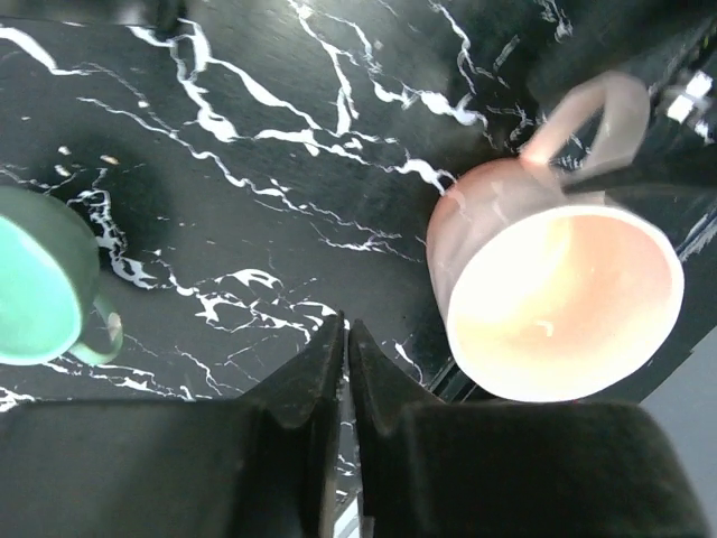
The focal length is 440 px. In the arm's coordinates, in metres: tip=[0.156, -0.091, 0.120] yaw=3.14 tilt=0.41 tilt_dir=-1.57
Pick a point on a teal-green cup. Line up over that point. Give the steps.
Teal-green cup: at (34, 294)
Where the gripper would land: (349, 221)
Error right in the picture ≈ -0.179 m
Error up in the picture ≈ -0.037 m
Picture right, in the arm's axes = (cos(yaw), sin(yaw)) = (cos(3.14), sin(3.14)) = (-1.000, 0.002)
Picture up, in the arm's axes = (-sin(yaw), cos(yaw)) = (-0.002, -1.000)
Move = error right * picture right + error up * picture up = -0.179 * (-1.000, 0.002) + (-0.037) * (-0.002, -1.000) = (0.179, 0.037) m
New position = tip + move = (0.156, -0.091) + (0.179, 0.037) = (0.335, -0.054) m
Distance to move = sqrt(0.179^2 + 0.037^2) = 0.183 m
Lined up before the move (within 0.02 m)? 0.183 >= 0.02, so no
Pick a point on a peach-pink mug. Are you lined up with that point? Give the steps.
Peach-pink mug: at (560, 303)
Where the gripper would land: (349, 221)
Error right in the picture ≈ 0.108 m
Error up in the picture ≈ -0.030 m
Picture right, in the arm's axes = (cos(yaw), sin(yaw)) = (cos(3.14), sin(3.14)) = (-1.000, 0.002)
Picture up, in the arm's axes = (-sin(yaw), cos(yaw)) = (-0.002, -1.000)
Move = error right * picture right + error up * picture up = 0.108 * (-1.000, 0.002) + (-0.030) * (-0.002, -1.000) = (-0.108, 0.030) m
New position = tip + move = (0.156, -0.091) + (-0.108, 0.030) = (0.048, -0.061) m
Distance to move = sqrt((-0.108)^2 + 0.030^2) = 0.112 m
Lined up (within 0.02 m)? 0.112 >= 0.02, so no
